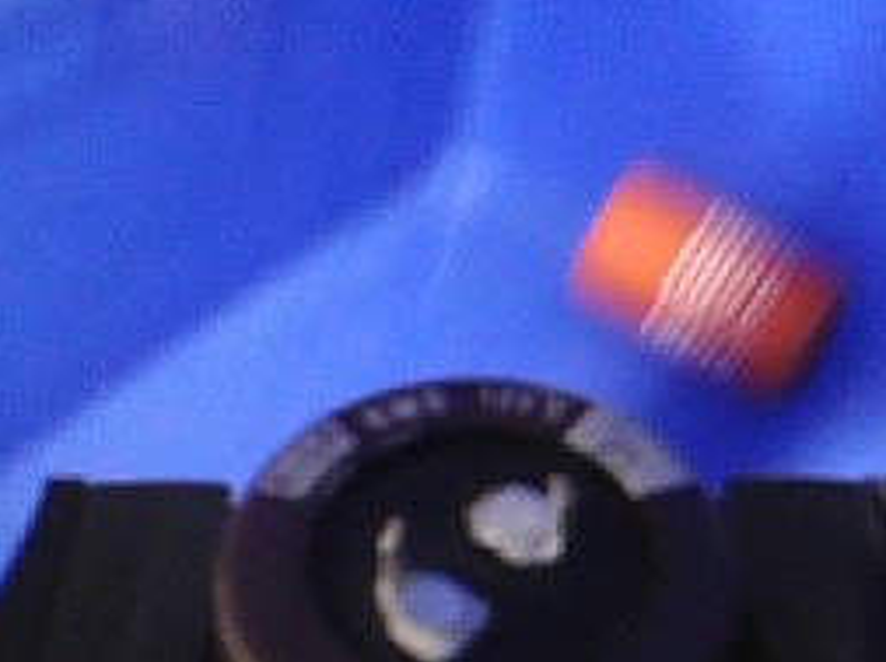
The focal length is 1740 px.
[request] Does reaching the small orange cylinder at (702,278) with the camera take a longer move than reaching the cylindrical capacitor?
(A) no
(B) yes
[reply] B
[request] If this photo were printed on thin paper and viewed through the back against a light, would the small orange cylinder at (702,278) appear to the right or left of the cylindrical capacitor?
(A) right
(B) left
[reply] B
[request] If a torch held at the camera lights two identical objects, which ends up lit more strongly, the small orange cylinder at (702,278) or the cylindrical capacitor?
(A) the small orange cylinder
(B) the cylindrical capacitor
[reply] B
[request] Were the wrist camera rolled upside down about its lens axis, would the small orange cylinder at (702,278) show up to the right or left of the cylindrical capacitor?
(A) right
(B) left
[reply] B
